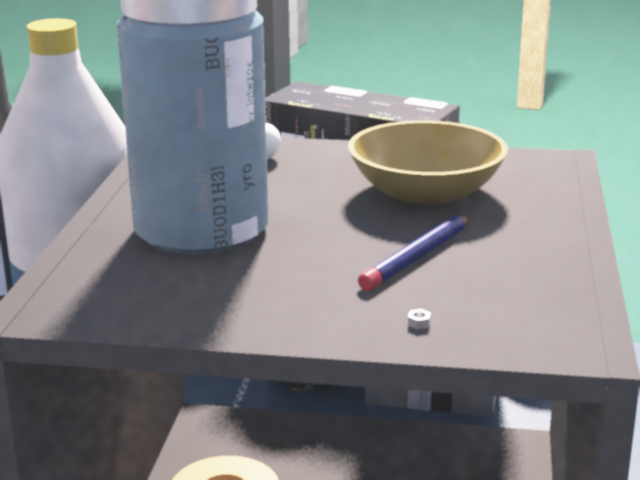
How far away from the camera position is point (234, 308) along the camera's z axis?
0.555 metres

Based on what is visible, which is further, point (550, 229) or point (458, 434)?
point (458, 434)

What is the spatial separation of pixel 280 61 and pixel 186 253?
8.359 ft

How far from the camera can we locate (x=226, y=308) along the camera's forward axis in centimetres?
55.5

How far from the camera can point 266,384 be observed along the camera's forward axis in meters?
0.928

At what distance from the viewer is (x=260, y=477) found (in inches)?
29.96

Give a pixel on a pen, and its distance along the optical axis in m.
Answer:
(411, 253), 0.592 m

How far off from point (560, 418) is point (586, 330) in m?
0.227

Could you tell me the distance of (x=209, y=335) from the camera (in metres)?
0.531

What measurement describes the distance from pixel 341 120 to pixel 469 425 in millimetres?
253

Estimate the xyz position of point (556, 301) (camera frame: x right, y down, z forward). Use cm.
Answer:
(11.4, 3.0, 55.9)

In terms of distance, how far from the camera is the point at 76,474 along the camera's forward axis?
646 millimetres

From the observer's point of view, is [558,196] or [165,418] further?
[165,418]

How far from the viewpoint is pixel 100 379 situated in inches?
26.73

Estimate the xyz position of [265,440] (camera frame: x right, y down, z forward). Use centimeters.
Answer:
(-3.9, 14.4, 83.3)

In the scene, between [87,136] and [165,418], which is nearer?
[87,136]

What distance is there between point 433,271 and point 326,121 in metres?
0.342

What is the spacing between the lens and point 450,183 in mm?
641
